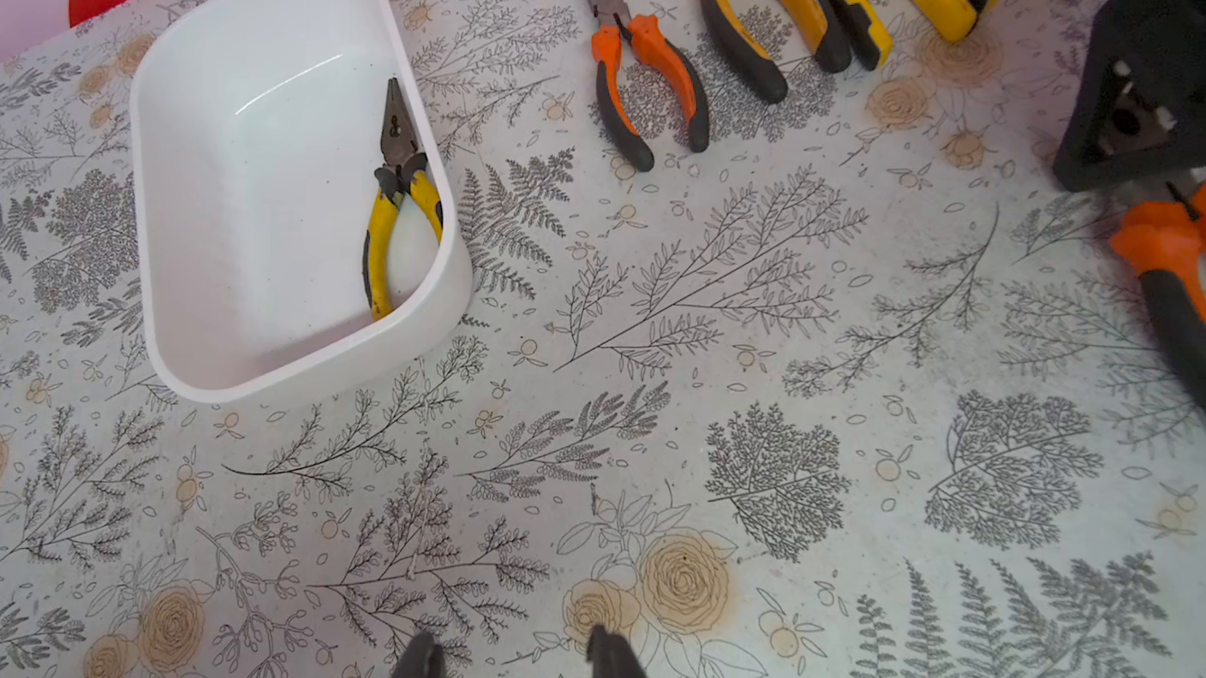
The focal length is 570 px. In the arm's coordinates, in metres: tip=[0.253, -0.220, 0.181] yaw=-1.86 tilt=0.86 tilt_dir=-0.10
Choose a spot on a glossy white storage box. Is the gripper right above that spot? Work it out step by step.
Glossy white storage box: pixel (258, 92)
Going straight down, the gripper lands at: (615, 598)
Error right in the picture: about -0.212 m
Error up in the picture: about 0.280 m
Picture right, in the arm's axes = (cos(yaw), sin(yaw)) = (cos(-1.86), sin(-1.86)) = (-0.285, -0.958)
Picture up, in the arm's axes = (-sin(yaw), cos(yaw)) = (0.958, -0.285)
Move = error right * picture right + error up * picture up = -0.212 * (-0.285, -0.958) + 0.280 * (0.958, -0.285) = (0.329, 0.123) m
Goal = tip + move = (0.253, -0.220) + (0.329, 0.123) = (0.582, -0.097) m
Length of the move = sqrt(0.329^2 + 0.123^2) = 0.351 m
Lined up (within 0.02 m)? 0.351 >= 0.02, so no
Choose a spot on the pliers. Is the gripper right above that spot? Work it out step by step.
Pliers: pixel (629, 27)
Going straight down, the gripper lands at: (615, 598)
Error right in the picture: about 0.025 m
Error up in the picture: about 0.271 m
Picture right, in the arm's axes = (cos(yaw), sin(yaw)) = (cos(-1.86), sin(-1.86)) = (-0.285, -0.958)
Picture up, in the arm's axes = (-sin(yaw), cos(yaw)) = (0.958, -0.285)
Move = error right * picture right + error up * picture up = 0.025 * (-0.285, -0.958) + 0.271 * (0.958, -0.285) = (0.252, -0.101) m
Goal = tip + move = (0.253, -0.220) + (0.252, -0.101) = (0.505, -0.321) m
Length of the move = sqrt(0.252^2 + (-0.101)^2) = 0.271 m
Lined up (within 0.02 m)? 0.271 >= 0.02, so no
